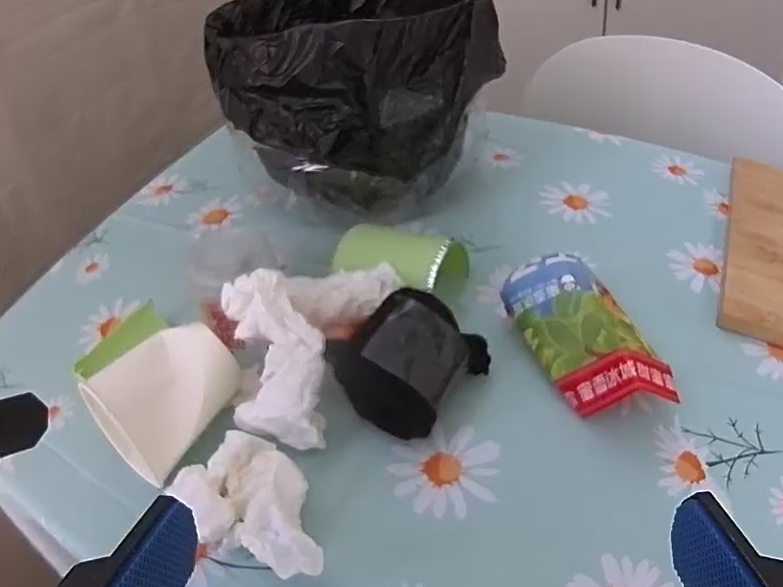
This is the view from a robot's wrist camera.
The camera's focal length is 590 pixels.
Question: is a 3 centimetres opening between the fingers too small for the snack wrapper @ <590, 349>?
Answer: Yes

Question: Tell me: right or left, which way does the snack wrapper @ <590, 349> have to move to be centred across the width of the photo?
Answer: Left

